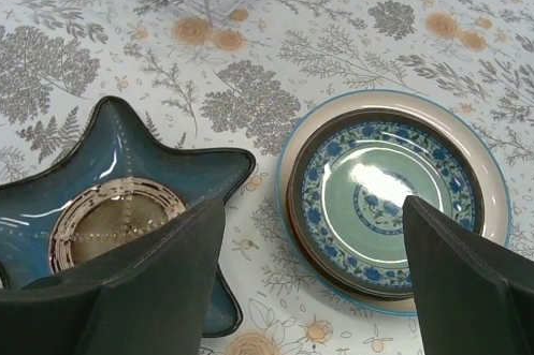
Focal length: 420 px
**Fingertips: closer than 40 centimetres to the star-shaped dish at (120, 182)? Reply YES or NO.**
YES

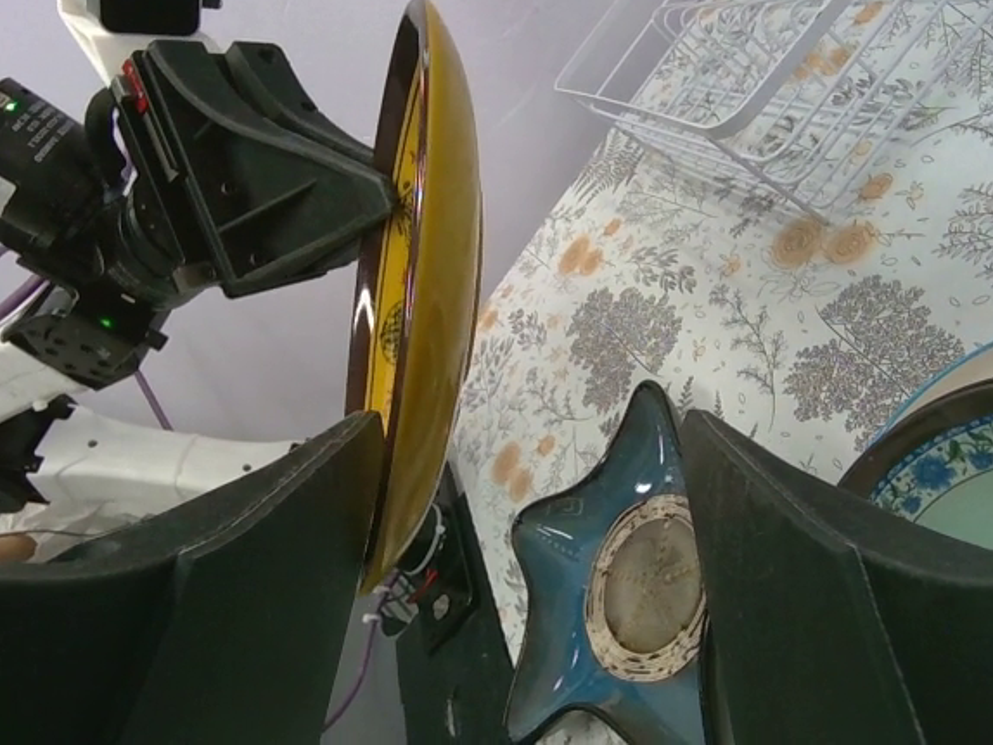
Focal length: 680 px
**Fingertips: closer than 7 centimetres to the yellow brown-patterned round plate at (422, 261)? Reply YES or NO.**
YES

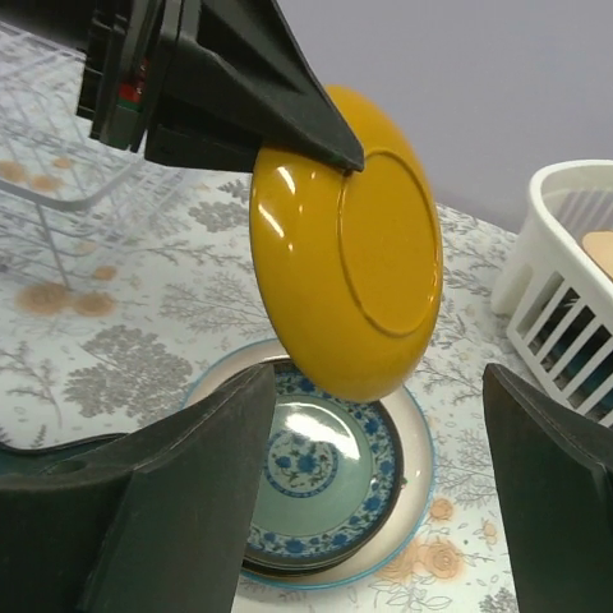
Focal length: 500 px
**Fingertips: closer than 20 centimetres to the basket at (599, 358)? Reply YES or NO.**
NO

